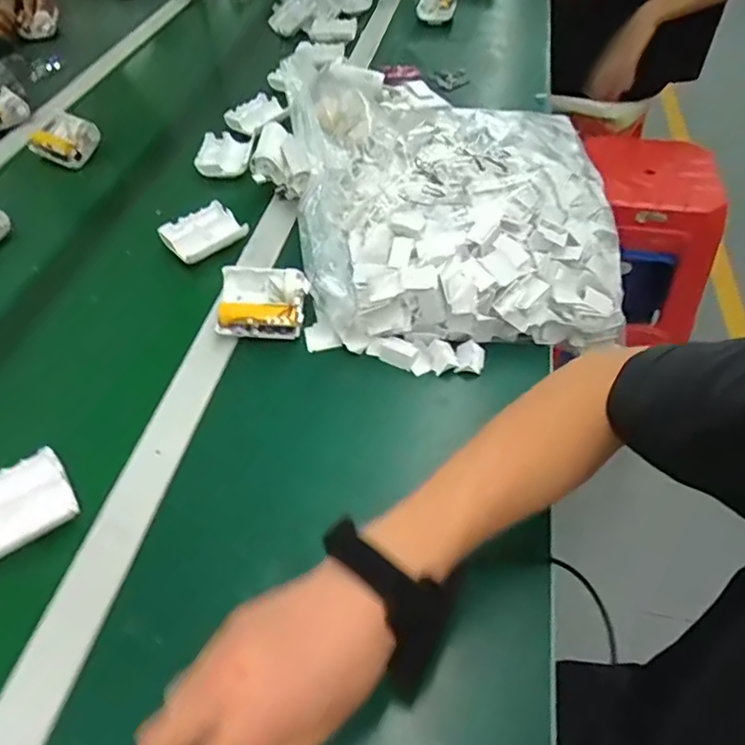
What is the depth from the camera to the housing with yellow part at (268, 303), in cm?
55.5
